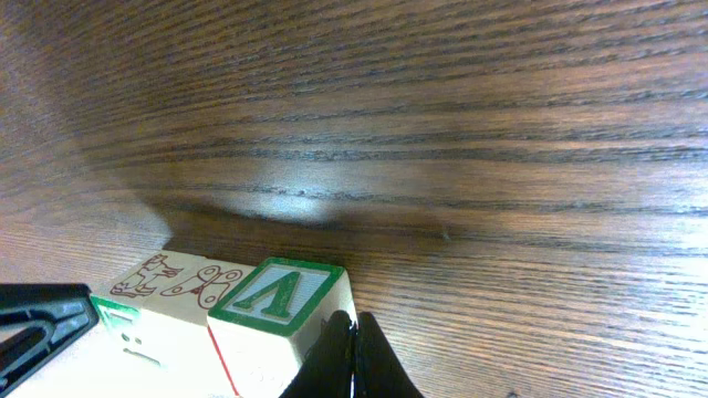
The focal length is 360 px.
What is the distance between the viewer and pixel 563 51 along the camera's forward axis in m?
0.062

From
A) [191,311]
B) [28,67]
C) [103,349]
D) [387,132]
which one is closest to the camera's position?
[387,132]

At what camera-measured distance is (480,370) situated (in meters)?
0.101

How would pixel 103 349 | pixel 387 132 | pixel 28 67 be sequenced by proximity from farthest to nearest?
1. pixel 103 349
2. pixel 28 67
3. pixel 387 132

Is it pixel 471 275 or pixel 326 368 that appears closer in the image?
pixel 326 368

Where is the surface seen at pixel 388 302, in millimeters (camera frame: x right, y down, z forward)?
(11, 31, 105)

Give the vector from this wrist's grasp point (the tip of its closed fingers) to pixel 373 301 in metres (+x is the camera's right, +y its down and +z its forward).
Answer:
(0.007, -0.004, 0.013)

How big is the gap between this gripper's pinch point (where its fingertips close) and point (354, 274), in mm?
17

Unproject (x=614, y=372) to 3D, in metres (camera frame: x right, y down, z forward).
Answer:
(0.062, 0.041, 0.083)

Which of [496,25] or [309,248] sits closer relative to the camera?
[496,25]

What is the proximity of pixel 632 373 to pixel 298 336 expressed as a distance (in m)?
0.077

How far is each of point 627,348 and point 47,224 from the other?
0.253 metres

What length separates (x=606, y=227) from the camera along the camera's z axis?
0.071 meters

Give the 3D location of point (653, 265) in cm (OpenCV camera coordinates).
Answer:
(6.0, 1.3, 7.0)

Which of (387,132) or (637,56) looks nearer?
(637,56)

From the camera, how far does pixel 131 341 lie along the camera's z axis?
0.123 meters

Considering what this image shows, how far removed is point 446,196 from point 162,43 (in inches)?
3.54

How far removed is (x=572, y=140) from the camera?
67 millimetres

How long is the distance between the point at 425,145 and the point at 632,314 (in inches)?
2.24

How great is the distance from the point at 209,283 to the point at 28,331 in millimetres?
74

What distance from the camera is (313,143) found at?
3.67 inches

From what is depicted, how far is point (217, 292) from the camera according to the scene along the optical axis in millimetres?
112

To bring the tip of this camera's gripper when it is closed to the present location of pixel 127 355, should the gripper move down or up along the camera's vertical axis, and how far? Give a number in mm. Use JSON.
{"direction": "down", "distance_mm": 23}

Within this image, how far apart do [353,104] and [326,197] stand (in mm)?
27

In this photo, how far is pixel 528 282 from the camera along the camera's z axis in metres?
0.083

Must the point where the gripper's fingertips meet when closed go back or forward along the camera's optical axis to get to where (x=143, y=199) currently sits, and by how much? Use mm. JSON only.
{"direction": "forward", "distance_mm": 45}

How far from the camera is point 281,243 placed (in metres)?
0.115
